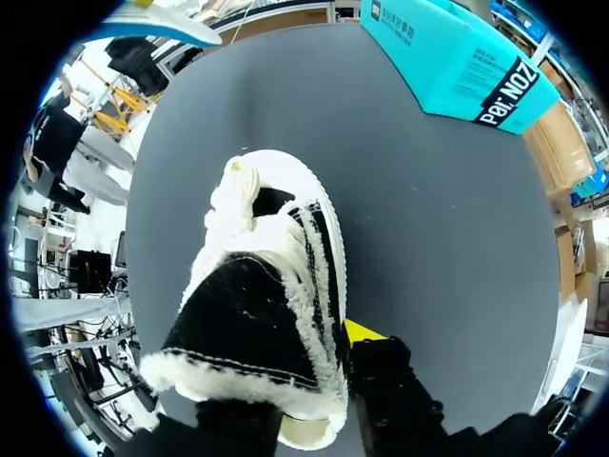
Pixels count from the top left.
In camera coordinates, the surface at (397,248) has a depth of 0.169 m.
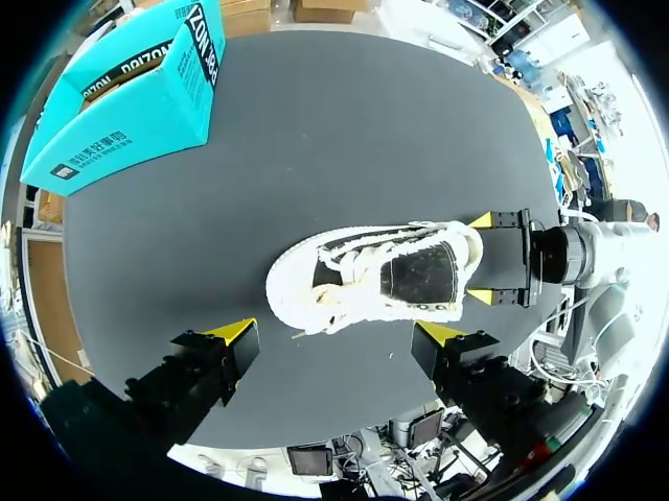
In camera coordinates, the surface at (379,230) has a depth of 0.235 m.
